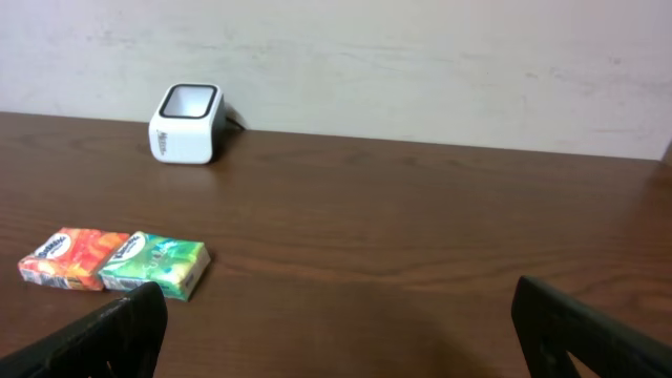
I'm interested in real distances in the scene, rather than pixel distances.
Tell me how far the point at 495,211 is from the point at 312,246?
0.237 meters

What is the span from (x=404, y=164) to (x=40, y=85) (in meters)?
0.641

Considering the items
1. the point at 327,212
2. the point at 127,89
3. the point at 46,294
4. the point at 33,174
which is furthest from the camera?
the point at 127,89

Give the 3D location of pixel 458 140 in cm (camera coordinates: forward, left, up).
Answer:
(58.7, -21.6, 8.2)

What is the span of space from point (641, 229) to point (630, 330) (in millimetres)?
462

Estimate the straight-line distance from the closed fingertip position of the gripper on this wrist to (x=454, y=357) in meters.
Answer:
0.207

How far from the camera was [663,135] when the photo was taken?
557 millimetres

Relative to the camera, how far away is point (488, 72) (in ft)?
1.721

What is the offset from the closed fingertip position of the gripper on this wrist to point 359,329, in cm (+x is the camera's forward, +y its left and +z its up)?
(17.9, -2.2, -7.9)

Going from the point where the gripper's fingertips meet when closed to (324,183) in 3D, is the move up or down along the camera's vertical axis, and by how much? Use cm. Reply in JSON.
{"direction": "up", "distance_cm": 4.1}

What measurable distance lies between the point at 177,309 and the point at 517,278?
0.311m

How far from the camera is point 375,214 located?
1.339ft

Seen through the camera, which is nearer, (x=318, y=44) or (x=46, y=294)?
(x=46, y=294)

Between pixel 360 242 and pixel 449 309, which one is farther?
pixel 360 242

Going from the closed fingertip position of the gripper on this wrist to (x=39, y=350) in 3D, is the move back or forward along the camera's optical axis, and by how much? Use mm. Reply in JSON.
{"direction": "back", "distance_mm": 31}

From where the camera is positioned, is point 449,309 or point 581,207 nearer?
point 449,309

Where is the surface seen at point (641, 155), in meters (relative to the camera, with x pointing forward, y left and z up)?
(0.577, -0.527, 0.054)

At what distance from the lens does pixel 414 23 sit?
495 mm

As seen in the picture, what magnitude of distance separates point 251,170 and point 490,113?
0.395m

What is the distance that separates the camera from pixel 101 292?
0.293 m

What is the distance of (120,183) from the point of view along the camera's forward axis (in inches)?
17.46

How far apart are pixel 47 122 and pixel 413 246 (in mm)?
669

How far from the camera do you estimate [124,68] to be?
56.2 centimetres

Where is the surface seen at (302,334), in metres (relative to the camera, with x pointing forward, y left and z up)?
(0.268, 0.024, -0.116)

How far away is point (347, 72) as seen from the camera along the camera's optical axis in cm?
53.9

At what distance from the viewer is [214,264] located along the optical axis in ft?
1.078

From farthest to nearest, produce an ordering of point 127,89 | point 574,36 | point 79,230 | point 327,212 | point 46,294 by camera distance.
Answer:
point 127,89 > point 574,36 > point 327,212 > point 79,230 > point 46,294
